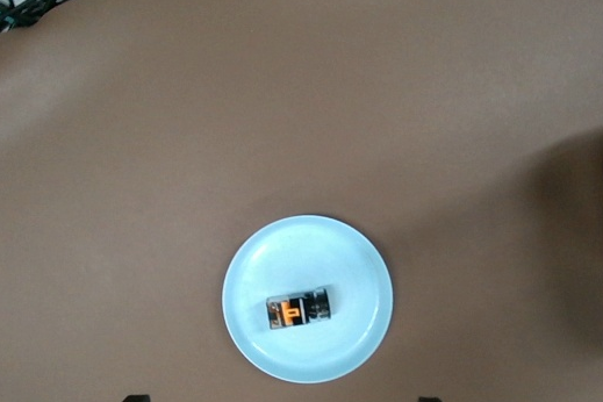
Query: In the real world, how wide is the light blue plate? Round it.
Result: Something like 7 inches.
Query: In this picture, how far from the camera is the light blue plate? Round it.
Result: About 20 inches from the camera.
